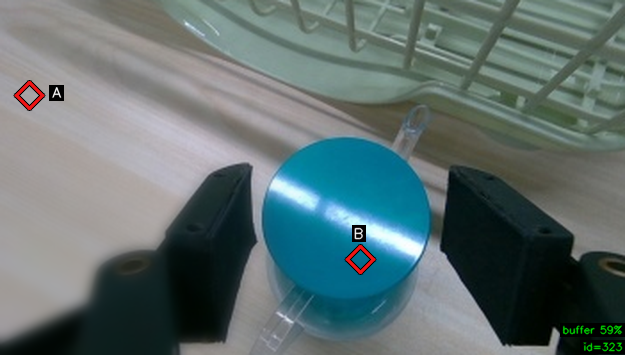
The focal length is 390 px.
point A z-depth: 10.2 inches.
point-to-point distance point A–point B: 10.8 inches.
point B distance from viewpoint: 3.6 inches.
